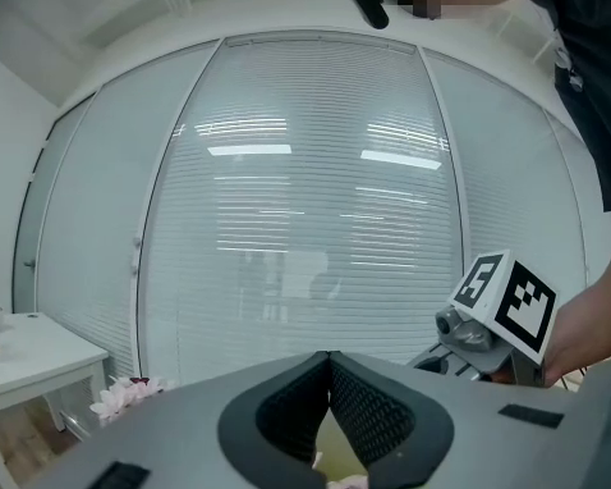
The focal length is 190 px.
(1) Calculate the distance from point <348, 213> to point <413, 220>. I need it in millimetres.
Solution: 207
(2) How far into the scene is point <348, 213>, counting from the camera, in millimetres?
Solution: 560
(3) What's the z-distance of point <258, 259> from the camera, in millimetres?
Solution: 557
(4) How far into the scene is point <396, 200>, counting from the camera, in millimetres?
Solution: 556
(5) What is the depth value of point <326, 141>, in millimetres?
Solution: 611
(6) What's the spatial distance between point <164, 347> and point <326, 141>, in millimetres?
Solution: 874
(7) Checking: how far is point <234, 288> from my camera right now, in millimetres?
Solution: 547
(8) how far apart point <396, 200> and point <258, 259>
I need it in millimetres.
Solution: 455
